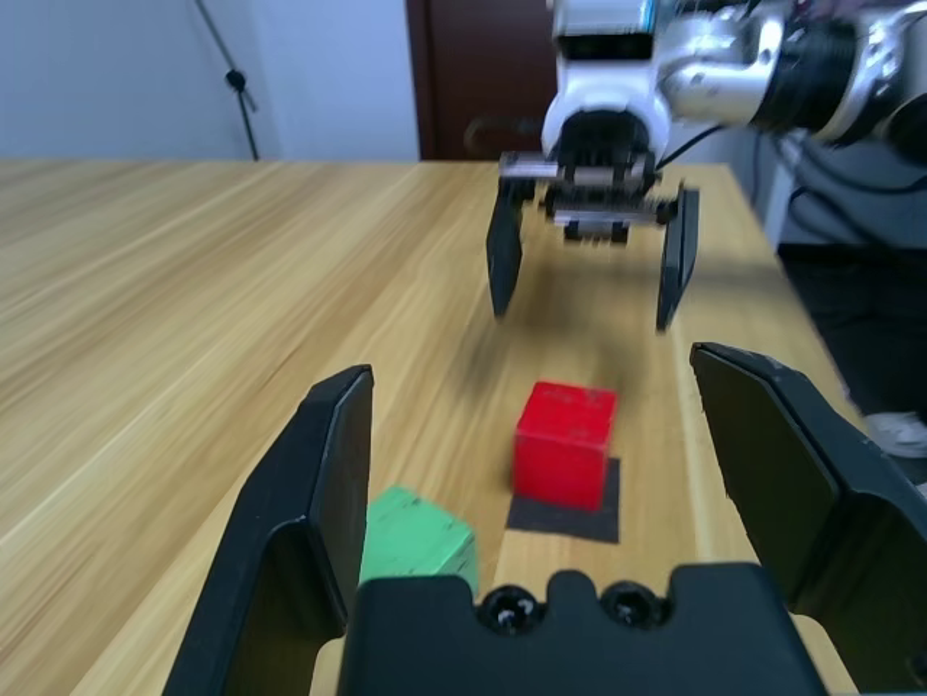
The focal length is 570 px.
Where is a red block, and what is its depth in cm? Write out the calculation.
Pixel: (565, 424)
Opposite edges: (553, 502), (572, 386)
Size in pixels = √((572 − 553)² + (502 − 386)²) = 118 px
Physical size ≈ 5.4 cm
Distance = focal length × physical size / size in pixels = 570 × 5.4 / 118 = 26.1 cm
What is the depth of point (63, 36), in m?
1.197
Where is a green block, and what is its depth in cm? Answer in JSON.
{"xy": [413, 537], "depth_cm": 20.0}
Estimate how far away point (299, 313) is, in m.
0.422
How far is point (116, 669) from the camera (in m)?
0.201
